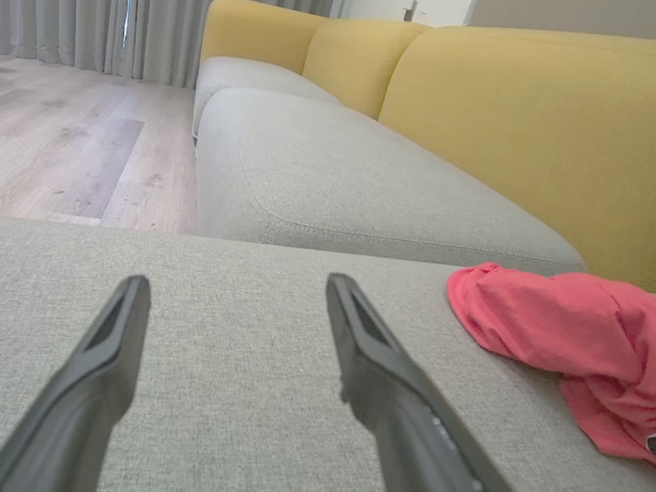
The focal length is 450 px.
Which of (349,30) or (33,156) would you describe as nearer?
(33,156)

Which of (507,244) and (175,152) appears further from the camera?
(175,152)

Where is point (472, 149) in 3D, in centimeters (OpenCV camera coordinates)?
(33.6, -22.9, 115.1)

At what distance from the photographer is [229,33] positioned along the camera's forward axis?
2.504 metres

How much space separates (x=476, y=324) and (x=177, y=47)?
134.87 inches

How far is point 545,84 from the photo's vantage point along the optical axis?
3.237 feet

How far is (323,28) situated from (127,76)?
1586 millimetres

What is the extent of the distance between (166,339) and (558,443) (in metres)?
0.215

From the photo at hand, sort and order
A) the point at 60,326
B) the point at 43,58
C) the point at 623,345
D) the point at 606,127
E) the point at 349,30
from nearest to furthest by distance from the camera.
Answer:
the point at 60,326
the point at 623,345
the point at 606,127
the point at 349,30
the point at 43,58

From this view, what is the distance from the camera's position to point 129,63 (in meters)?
3.100

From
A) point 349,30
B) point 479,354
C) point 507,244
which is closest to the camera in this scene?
point 479,354

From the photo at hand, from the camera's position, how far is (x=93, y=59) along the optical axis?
9.848ft

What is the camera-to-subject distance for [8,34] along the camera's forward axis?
275.8 cm

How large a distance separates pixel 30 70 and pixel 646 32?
301.5 centimetres

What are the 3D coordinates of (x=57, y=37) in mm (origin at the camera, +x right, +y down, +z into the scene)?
(-1907, -1506, 2871)

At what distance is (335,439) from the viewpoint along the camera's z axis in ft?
0.688

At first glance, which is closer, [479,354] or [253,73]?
[479,354]

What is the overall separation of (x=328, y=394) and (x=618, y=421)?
0.532ft

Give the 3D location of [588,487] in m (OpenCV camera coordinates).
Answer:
(0.124, 0.117, 0.235)

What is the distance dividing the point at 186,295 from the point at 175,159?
1.565 meters

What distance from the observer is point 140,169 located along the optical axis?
4.963 ft

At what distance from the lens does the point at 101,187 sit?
4.206 ft

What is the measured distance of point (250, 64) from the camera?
7.437 feet
